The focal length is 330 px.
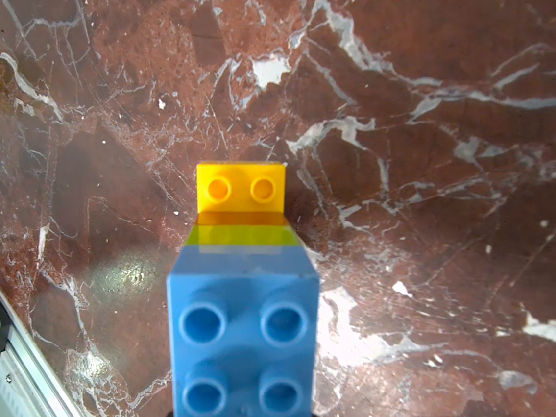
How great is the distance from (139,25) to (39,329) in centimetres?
29.5

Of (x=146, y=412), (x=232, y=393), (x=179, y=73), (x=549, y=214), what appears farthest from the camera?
(x=146, y=412)

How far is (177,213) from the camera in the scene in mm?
213

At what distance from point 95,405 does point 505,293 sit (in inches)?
12.83

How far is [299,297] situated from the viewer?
0.223 ft

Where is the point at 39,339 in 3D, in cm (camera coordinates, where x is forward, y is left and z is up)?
(31.6, 25.5, -13.0)

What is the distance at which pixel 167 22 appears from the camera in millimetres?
204

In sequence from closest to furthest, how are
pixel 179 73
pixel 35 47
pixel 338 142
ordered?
pixel 338 142 → pixel 179 73 → pixel 35 47

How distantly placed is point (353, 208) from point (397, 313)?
50 millimetres

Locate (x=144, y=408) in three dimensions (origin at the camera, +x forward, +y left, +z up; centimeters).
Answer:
(24.6, 10.8, -15.1)

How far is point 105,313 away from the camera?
259 millimetres

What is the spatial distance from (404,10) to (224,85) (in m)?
0.092

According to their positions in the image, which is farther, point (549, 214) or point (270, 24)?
point (270, 24)

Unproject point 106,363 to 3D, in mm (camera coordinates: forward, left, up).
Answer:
(264, 150, -126)

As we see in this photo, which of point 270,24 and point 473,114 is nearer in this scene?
point 473,114

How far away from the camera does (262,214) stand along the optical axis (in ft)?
0.388

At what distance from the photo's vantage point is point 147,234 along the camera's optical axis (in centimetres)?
22.8

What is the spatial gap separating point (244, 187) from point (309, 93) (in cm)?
7.0

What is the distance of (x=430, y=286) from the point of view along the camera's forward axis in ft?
0.496

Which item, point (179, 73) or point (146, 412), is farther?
point (146, 412)

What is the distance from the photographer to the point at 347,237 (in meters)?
0.166

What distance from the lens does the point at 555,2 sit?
0.130 m

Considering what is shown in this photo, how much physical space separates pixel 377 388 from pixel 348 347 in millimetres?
22
